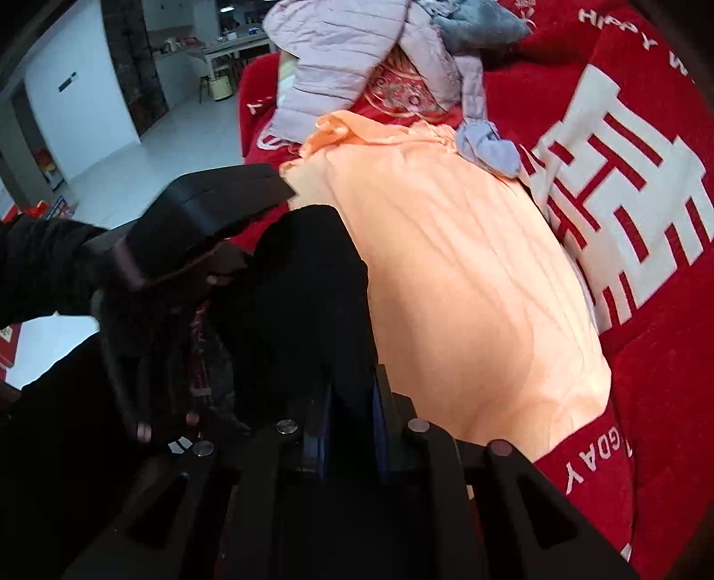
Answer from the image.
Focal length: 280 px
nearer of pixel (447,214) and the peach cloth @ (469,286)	the peach cloth @ (469,286)
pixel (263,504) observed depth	5 centimeters
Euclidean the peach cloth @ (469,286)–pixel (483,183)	21 centimeters
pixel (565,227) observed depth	31 centimeters
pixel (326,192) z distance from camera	33 centimeters
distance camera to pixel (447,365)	23 centimeters
